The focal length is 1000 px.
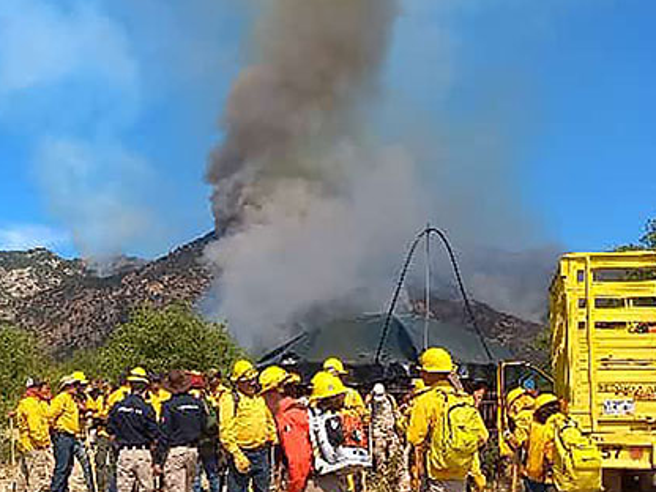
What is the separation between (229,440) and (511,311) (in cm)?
4893

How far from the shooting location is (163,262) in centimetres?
5920

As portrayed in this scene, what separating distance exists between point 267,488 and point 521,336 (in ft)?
138

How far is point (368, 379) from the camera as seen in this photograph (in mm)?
17147

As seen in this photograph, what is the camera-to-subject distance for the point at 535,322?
55.6m

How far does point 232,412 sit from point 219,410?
0.41m

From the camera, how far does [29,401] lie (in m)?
13.6

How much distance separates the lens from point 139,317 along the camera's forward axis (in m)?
24.8

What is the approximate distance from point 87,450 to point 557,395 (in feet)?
24.8

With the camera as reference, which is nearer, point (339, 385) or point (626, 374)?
point (339, 385)

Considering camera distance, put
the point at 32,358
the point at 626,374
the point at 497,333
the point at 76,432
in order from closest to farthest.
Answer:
1. the point at 626,374
2. the point at 76,432
3. the point at 32,358
4. the point at 497,333

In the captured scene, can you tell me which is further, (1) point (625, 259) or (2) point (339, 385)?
(1) point (625, 259)

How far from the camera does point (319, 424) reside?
736 centimetres

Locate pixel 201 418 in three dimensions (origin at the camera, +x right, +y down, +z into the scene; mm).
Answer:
(-1443, 1966, 11308)

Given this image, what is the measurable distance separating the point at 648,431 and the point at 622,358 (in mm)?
800

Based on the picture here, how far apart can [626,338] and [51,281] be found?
69128mm

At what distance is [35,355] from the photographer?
97.3 feet

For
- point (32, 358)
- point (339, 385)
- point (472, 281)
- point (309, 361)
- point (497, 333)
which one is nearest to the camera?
point (339, 385)

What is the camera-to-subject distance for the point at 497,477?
568 inches

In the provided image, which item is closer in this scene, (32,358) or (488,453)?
(488,453)

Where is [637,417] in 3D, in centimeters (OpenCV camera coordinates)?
(323, 180, 1078)

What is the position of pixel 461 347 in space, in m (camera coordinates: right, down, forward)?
(2.41, 1.86, 18.50)

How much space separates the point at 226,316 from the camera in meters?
43.0
